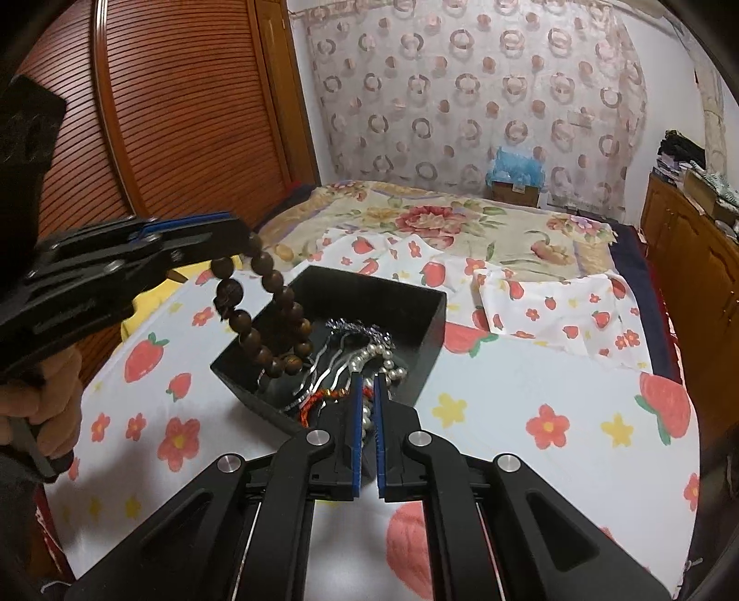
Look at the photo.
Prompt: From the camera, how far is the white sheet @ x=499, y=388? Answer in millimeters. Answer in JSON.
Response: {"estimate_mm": 195}

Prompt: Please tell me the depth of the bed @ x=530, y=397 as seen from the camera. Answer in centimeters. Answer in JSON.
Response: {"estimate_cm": 18.3}

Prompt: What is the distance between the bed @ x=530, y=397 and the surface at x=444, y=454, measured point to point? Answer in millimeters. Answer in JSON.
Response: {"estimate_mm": 153}

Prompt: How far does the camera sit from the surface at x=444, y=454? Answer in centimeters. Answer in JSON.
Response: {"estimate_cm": 7.1}

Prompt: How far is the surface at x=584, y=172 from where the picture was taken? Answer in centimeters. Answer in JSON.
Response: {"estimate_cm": 125.3}

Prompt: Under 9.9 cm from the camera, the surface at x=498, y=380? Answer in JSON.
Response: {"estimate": false}

